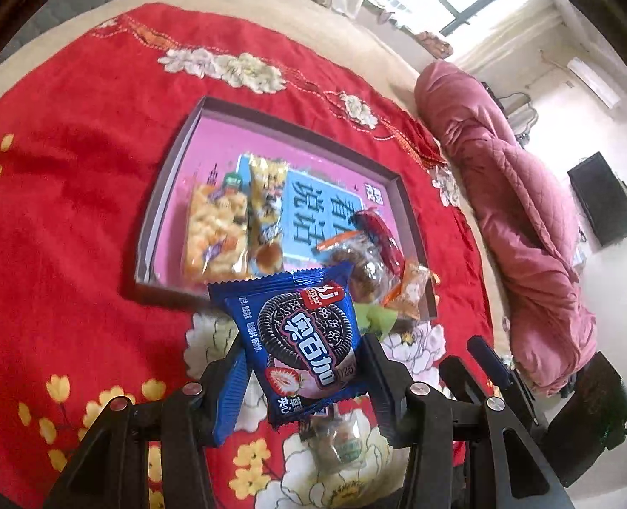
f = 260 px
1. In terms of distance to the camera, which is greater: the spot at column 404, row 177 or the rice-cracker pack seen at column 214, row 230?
Looks like the spot at column 404, row 177.
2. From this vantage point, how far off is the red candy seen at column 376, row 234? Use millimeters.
The red candy seen at column 376, row 234 sits about 301 millimetres away.
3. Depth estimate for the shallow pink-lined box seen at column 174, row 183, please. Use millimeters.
It's 206 millimetres away.
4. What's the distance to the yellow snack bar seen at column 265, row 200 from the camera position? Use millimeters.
About 212 millimetres from the camera.
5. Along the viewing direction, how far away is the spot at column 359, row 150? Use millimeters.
Its depth is about 393 millimetres.
